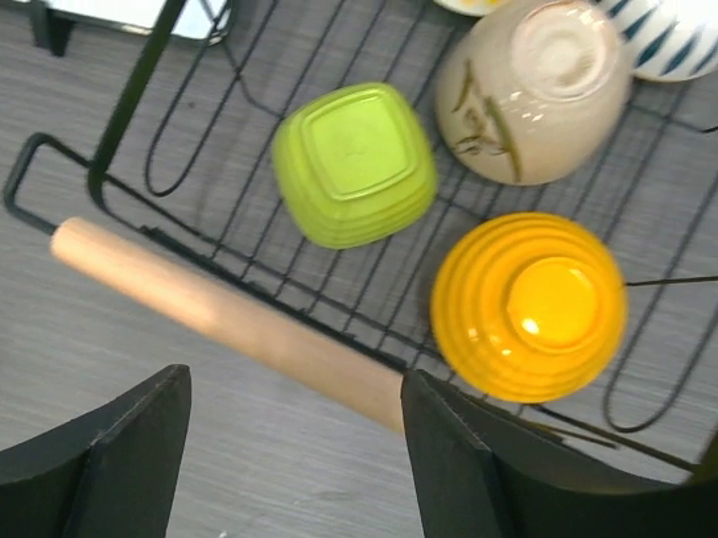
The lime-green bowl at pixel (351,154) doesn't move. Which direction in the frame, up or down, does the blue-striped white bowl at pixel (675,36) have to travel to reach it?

down

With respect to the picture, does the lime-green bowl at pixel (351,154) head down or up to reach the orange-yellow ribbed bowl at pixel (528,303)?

down

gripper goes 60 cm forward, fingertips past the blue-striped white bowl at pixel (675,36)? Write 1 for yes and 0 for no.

1

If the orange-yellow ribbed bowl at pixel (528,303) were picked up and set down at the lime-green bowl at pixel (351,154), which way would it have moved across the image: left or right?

left

